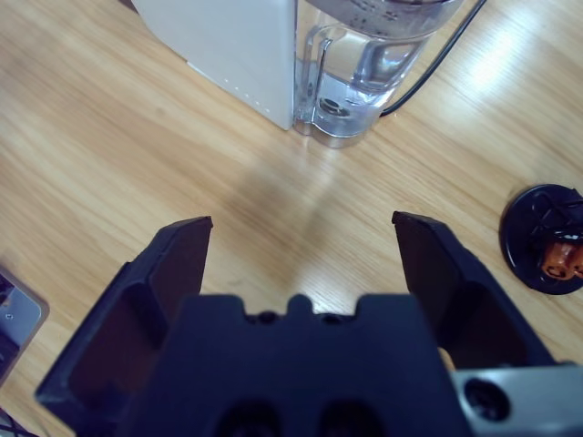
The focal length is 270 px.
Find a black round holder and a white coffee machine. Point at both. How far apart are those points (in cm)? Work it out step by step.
Black round holder: pixel (546, 237), depth ≈ 25.6 cm
White coffee machine: pixel (237, 45), depth ≈ 18.8 cm
Gap across the image ≈ 31.2 cm
Depth gap = 25.6 - 18.8 = 6.8 cm
Total distance = √(gap across the image² + depth gap²) = √(31.2² + 6.8²) = 31.9 cm
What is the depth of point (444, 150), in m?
0.28
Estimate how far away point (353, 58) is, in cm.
15.0
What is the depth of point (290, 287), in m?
0.26
